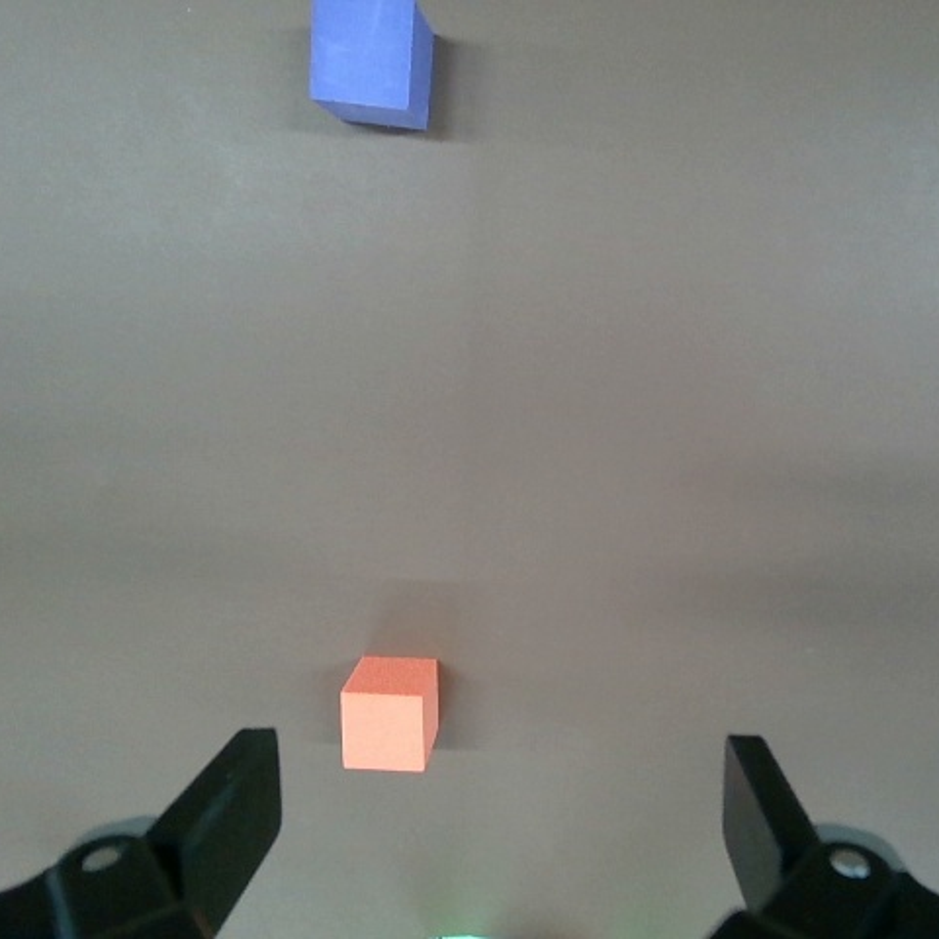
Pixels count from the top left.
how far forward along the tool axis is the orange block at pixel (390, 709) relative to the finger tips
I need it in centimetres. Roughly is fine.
38cm from the fingertips.
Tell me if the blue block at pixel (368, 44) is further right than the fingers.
No.
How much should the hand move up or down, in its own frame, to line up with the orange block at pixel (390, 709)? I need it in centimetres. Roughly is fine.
The gripper should go 16cm down.
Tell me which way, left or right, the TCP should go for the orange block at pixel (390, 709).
Left, no doubt.
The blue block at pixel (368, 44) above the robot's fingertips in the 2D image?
Yes.
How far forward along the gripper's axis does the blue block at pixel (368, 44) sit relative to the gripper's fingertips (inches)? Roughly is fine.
I'd say 12in.
